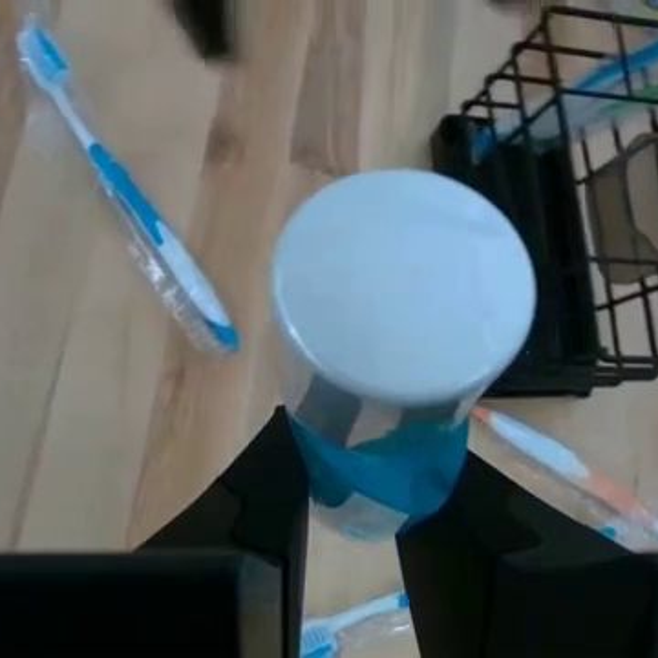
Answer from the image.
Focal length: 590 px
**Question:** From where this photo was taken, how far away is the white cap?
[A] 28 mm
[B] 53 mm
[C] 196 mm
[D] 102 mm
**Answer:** [B]

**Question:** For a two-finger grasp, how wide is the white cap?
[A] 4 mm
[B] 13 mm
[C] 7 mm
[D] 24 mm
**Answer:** [D]

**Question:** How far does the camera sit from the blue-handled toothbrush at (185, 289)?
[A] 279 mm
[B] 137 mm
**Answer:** [A]

